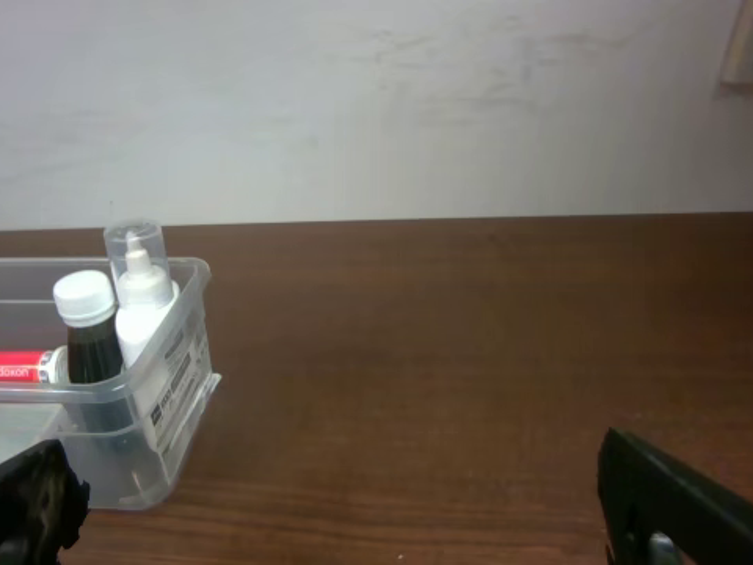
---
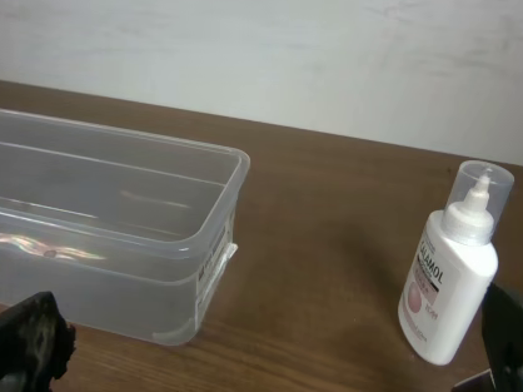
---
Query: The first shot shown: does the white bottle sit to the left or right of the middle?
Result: left
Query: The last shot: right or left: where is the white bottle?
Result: right
